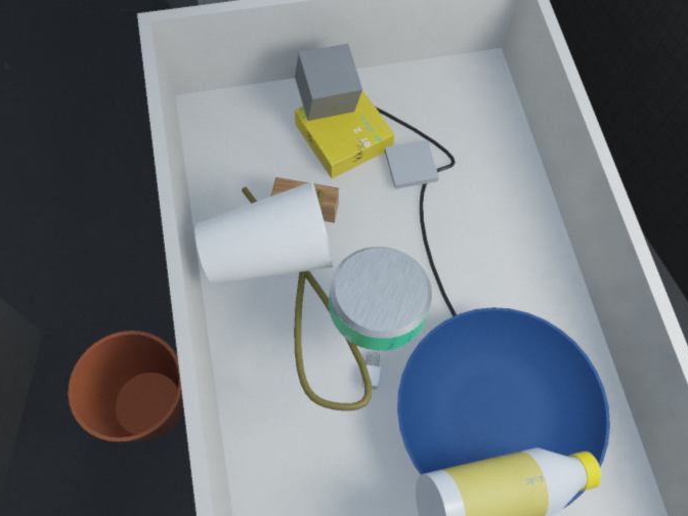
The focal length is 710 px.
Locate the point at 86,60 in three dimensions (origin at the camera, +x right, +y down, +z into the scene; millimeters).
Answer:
(-289, -221, 814)

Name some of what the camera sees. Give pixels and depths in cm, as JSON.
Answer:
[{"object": "bottle", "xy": [508, 485], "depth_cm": 53.6}, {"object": "tile", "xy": [411, 164], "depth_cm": 75.1}, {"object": "plug", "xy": [373, 369], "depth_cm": 66.2}, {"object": "cup", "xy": [127, 388], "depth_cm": 66.5}]

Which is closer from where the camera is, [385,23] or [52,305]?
[52,305]

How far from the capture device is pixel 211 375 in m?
0.66

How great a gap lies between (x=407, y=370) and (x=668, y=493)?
254mm

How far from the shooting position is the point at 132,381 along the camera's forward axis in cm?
66.8

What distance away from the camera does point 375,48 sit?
787 mm

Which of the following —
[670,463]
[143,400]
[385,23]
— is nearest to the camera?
[670,463]

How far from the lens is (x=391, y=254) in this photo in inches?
23.77

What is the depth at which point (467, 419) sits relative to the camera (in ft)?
2.13

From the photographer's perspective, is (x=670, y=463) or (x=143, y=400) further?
(x=143, y=400)

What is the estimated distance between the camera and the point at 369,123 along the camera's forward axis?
0.75 metres

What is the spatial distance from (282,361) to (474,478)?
0.22 m

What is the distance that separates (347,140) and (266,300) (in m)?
0.19

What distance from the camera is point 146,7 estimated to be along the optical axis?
0.85 metres

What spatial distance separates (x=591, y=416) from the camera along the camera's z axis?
63.0 centimetres

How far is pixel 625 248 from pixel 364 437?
0.29 m

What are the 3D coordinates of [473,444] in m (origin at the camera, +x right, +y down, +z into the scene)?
(0.117, 0.169, 0.642)
